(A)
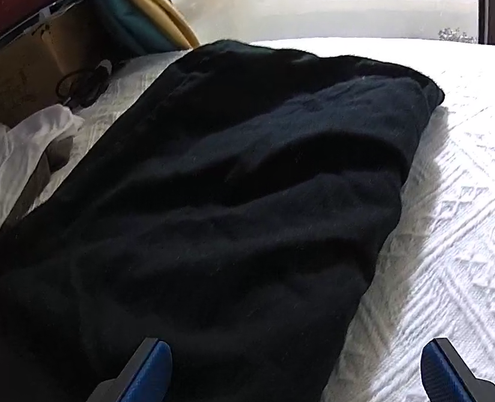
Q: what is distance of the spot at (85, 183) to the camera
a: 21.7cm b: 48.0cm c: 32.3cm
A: a
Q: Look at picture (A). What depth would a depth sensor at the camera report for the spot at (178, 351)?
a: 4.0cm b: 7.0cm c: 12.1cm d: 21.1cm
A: c
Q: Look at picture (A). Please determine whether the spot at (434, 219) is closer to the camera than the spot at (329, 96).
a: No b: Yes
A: b
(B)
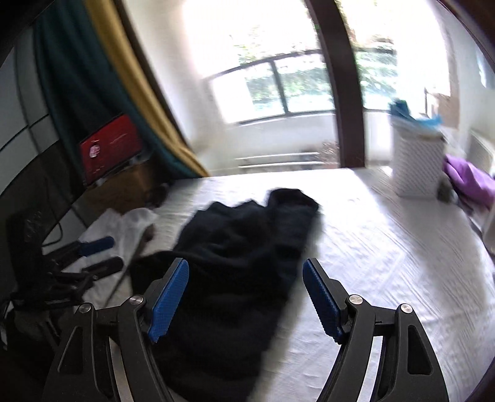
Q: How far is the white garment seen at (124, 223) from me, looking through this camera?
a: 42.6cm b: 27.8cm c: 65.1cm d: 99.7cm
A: a
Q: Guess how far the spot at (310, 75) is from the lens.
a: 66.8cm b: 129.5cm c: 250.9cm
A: b
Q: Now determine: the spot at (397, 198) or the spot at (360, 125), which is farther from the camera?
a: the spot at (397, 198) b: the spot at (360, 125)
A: b
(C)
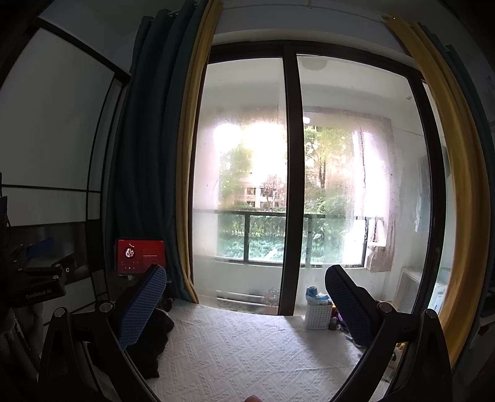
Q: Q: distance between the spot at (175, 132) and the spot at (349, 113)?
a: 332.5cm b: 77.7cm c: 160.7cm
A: b
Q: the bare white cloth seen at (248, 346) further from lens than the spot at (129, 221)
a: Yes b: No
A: b
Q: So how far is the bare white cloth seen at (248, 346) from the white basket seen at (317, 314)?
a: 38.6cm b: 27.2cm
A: b
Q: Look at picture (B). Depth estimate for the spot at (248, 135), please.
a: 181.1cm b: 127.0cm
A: a
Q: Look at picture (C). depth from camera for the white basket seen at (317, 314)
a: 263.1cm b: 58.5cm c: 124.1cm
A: b
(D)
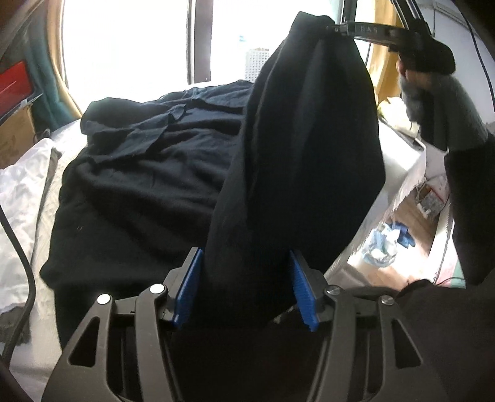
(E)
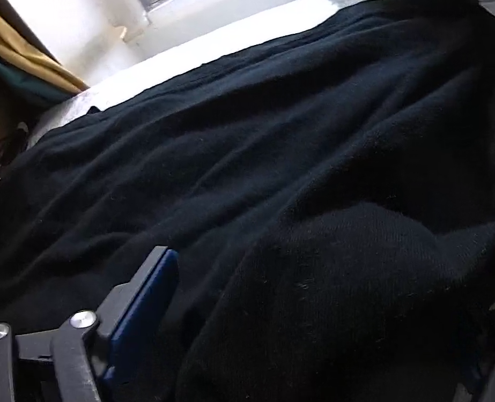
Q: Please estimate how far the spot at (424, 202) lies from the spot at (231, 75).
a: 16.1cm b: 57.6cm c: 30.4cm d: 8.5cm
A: a
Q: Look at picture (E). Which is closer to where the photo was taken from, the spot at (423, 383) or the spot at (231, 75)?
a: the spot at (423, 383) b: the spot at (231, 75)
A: a
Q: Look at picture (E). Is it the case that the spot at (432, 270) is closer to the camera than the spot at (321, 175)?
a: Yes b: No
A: a
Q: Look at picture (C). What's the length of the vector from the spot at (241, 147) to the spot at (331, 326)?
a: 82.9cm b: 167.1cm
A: a
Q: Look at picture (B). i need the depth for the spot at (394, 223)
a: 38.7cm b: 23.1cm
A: b
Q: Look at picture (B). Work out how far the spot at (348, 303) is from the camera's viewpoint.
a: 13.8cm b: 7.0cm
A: b
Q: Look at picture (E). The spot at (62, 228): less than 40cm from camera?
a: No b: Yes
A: b
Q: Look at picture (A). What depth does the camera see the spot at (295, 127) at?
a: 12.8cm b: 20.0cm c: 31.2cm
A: b
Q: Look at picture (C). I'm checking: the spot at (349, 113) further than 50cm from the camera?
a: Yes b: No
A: a
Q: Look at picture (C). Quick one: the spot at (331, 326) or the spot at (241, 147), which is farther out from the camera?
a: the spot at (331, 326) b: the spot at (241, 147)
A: b
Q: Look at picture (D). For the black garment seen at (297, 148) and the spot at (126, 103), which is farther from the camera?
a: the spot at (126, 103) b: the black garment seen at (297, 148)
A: a
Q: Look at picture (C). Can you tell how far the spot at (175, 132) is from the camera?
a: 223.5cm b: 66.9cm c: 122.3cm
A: b
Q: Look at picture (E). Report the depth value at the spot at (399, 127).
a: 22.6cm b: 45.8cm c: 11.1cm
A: c
